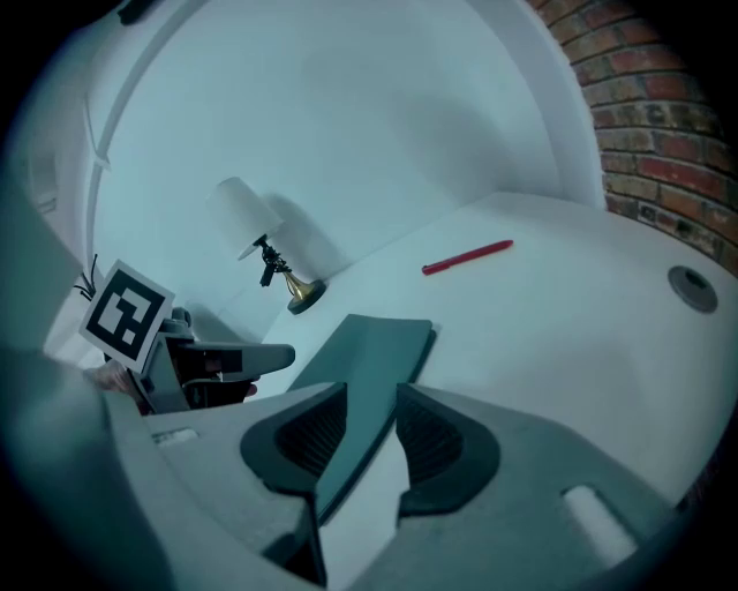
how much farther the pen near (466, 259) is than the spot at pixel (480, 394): 13.2 centimetres
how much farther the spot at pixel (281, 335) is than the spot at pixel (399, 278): 9.7 centimetres
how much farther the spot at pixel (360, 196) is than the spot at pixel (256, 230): 9.7 centimetres
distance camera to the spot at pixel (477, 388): 11.4 centimetres
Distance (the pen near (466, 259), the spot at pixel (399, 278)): 12.0 centimetres
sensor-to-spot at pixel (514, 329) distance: 12.9 centimetres
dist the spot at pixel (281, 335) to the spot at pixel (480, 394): 43.2 centimetres
